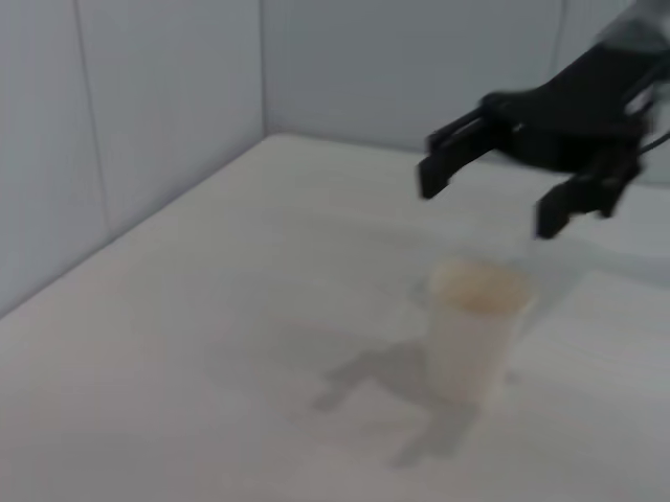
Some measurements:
**Question:** In this image, is the point at (336, 410) over 20 inches away from the camera?
**Answer:** no

**Question:** Estimate the real-world distance between the point at (325, 472) and the point at (336, 410). Answer in inches.
**Answer:** 2.1 inches

**Question:** Tell me the distance between the camera and the cup located at (475, 329). Answer in inches.
**Answer:** 16.0 inches

**Question:** depth from camera for the point at (86, 30)
Answer in inches.
**Answer:** 21.3 inches

**Question:** How much distance separates the camera from the point at (168, 191) in inches?
**Answer:** 28.1 inches

**Question:** From the camera's point of view, how much farther is the point at (291, 303) than the point at (383, 435) in inches?
**Answer:** 5.2 inches

